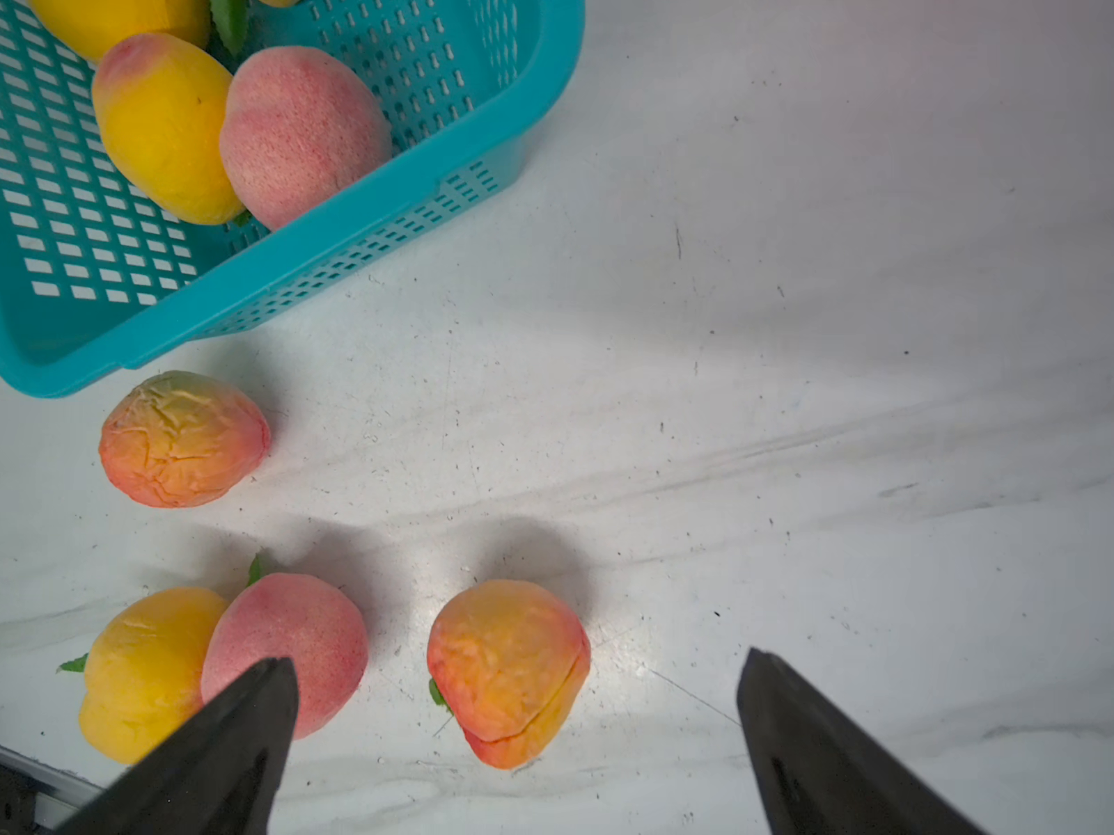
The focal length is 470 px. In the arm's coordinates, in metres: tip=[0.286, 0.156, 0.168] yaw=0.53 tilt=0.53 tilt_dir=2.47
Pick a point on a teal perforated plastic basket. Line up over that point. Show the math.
Teal perforated plastic basket: at (97, 280)
Going straight down, the gripper lands at: (581, 530)
Gap right in the image ~ -0.230 m
Gap up in the image ~ 0.117 m
Image right, in the arm's axes = (cos(yaw), sin(yaw)) = (cos(0.53), sin(0.53)) = (0.863, 0.506)
Image up, in the arm's axes = (-sin(yaw), cos(yaw)) = (-0.506, 0.863)
Move = gap right * image right + gap up * image up = -0.230 * (0.863, 0.506) + 0.117 * (-0.506, 0.863) = (-0.258, -0.015) m
New position = tip + move = (0.286, 0.156) + (-0.258, -0.015) = (0.028, 0.141) m
Distance to move = sqrt((-0.258)**2 + (-0.015)**2) = 0.258 m
Lined up to begin with (within 0.02 m)? 0.258 >= 0.02, so no
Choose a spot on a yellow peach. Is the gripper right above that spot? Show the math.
Yellow peach: at (163, 85)
Going straight down, the gripper lands at: (581, 530)
Gap right in the image ~ -0.182 m
Gap up in the image ~ 0.195 m
Image right, in the arm's axes = (cos(yaw), sin(yaw)) = (cos(0.53), sin(0.53)) = (0.863, 0.506)
Image up, in the arm's axes = (-sin(yaw), cos(yaw)) = (-0.506, 0.863)
Move = gap right * image right + gap up * image up = -0.182 * (0.863, 0.506) + 0.195 * (-0.506, 0.863) = (-0.256, 0.076) m
New position = tip + move = (0.286, 0.156) + (-0.256, 0.076) = (0.030, 0.232) m
Distance to move = sqrt((-0.256)**2 + 0.076**2) = 0.267 m
Lined up (within 0.02 m)? 0.267 >= 0.02, so no
